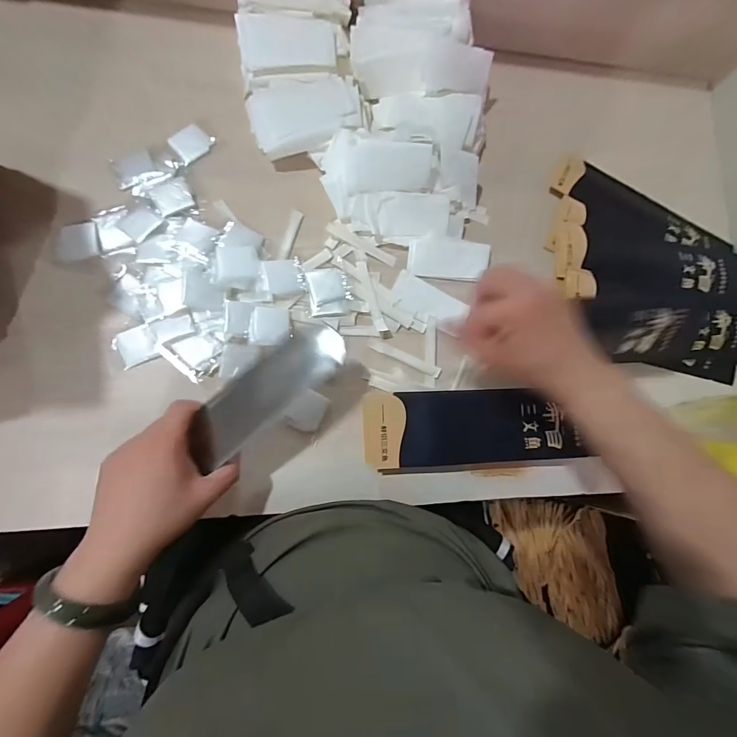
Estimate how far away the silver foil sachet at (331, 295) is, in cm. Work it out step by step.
Opposite edges: (327, 268), (327, 317)
Actual size ≈ 5.7 cm
Size in pixels = 317 - 268 = 49 px
Focal length ≈ 360 px
Distance from the camera = focal length * actual size / size in pixels = 360 * 5.7 / 49 = 41.9 cm
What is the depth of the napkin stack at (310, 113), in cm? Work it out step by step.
Opposite edges: (250, 127), (360, 100)
Actual size ≈ 13.3 cm
Size in pixels = sqrt((360 - 250)^2 + (127 - 100)^2) = 113 px
Distance from the camera = focal length * actual size / size in pixels = 360 * 13.3 / 113 = 42.4 cm
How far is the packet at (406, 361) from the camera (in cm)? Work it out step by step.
Opposite edges: (369, 343), (439, 374)
Actual size ≈ 9.0 cm
Size in pixels = sqrt((439 - 369)^2 + (374 - 343)^2) = 77 px
Distance from the camera = focal length * actual size / size in pixels = 360 * 9.0 / 77 = 42.1 cm
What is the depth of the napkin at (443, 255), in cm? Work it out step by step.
Opposite edges: (408, 254), (489, 262)
Actual size ≈ 10.0 cm
Size in pixels = sqrt((489 - 408)^2 + (262 - 254)^2) = 81 px
Distance from the camera = focal length * actual size / size in pixels = 360 * 10.0 / 81 = 44.4 cm
